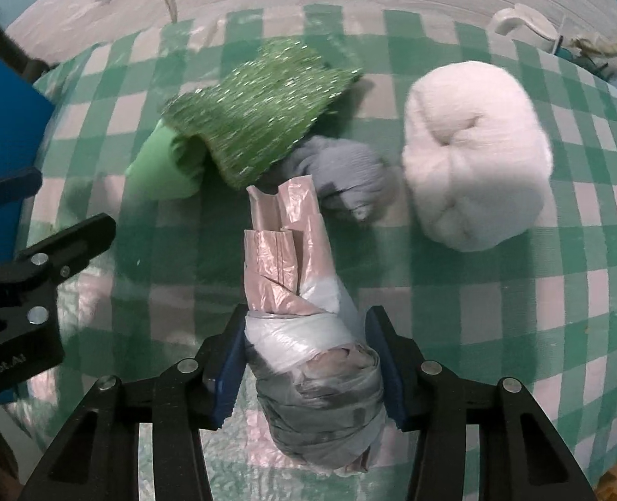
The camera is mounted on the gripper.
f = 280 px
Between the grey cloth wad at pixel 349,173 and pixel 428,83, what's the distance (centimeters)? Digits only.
5.7

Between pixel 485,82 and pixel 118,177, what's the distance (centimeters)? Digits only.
21.1

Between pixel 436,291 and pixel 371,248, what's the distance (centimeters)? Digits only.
4.3

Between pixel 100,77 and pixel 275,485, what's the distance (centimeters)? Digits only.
32.5

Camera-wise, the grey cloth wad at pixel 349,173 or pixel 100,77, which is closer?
grey cloth wad at pixel 349,173

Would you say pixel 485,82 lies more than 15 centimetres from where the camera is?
no

